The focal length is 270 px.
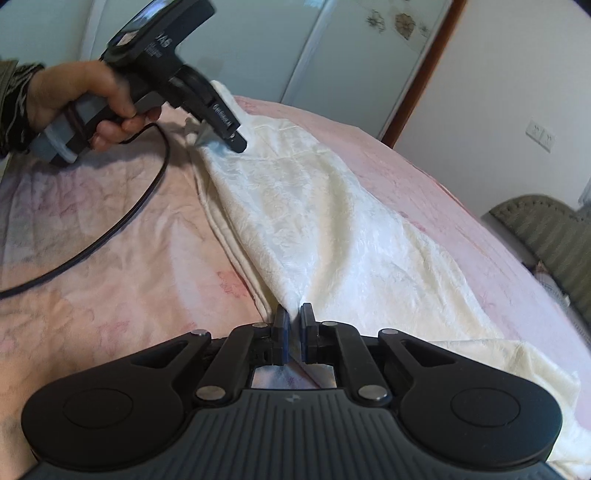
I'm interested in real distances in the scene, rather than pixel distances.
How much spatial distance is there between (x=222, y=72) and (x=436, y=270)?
996mm

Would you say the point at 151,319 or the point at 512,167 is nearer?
the point at 151,319

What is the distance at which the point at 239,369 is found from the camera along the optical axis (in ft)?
0.218

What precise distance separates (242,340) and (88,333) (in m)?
0.099

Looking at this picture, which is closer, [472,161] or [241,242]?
[241,242]

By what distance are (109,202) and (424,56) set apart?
183.1cm

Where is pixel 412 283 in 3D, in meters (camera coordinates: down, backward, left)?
(0.028, -0.219, -0.098)

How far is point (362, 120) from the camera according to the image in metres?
1.412

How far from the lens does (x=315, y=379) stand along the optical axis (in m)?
0.142

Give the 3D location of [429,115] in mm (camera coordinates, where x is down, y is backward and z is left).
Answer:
(-813, -1376, -796)

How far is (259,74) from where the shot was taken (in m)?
0.933

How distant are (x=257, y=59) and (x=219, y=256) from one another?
3.373 ft

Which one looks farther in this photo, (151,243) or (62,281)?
(151,243)

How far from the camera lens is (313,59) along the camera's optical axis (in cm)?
99.9

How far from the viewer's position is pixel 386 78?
127.1 centimetres

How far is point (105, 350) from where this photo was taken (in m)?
0.110

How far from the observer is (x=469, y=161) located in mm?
1232

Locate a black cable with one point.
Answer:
(112, 230)
